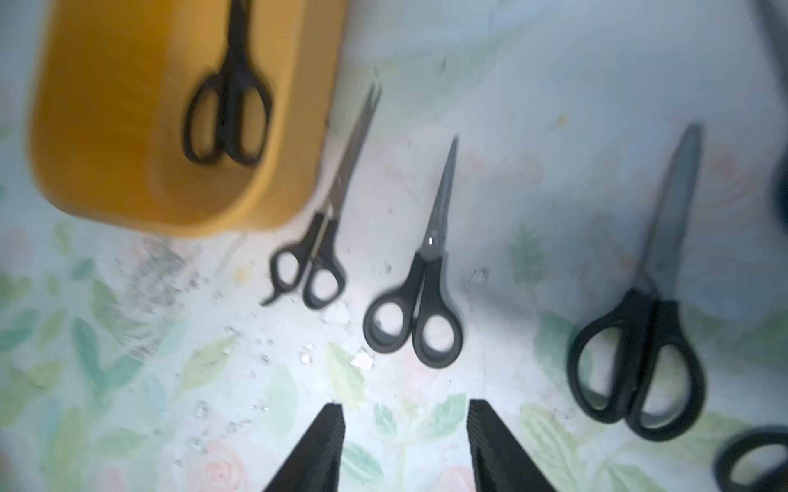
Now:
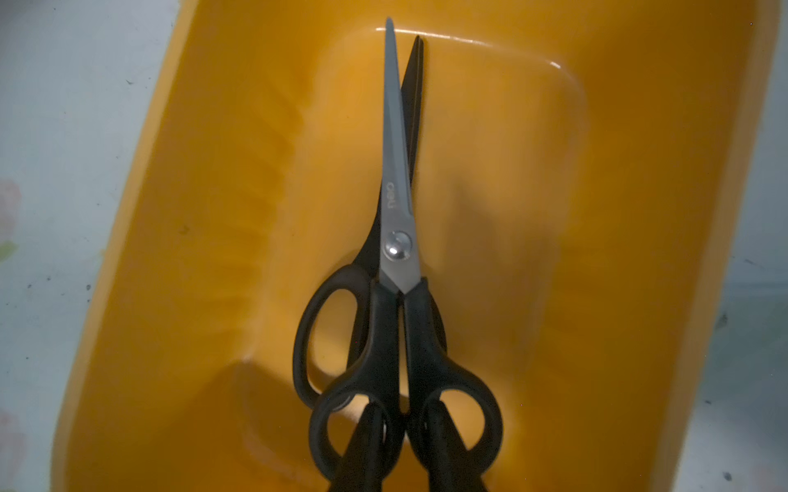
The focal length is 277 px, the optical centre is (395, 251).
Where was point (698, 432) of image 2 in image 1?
[430, 135]
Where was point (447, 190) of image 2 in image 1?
[273, 24]
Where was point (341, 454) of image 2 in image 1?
on the gripper
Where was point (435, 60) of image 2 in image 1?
out of view
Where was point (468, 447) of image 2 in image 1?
on the gripper
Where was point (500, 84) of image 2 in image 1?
out of view
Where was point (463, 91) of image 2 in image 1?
out of view
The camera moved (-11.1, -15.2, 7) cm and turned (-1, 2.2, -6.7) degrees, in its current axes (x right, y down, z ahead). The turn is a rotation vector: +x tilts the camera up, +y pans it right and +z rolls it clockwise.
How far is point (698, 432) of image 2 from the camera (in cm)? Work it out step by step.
In image 1: (430, 135)
Lens distortion: small, but non-square pixels can throw off triangulation
Depth ~ 12.4 cm
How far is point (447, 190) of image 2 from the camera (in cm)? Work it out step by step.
In image 1: (273, 24)
Lens distortion: small, but non-square pixels can throw off triangulation
Depth ~ 14.2 cm
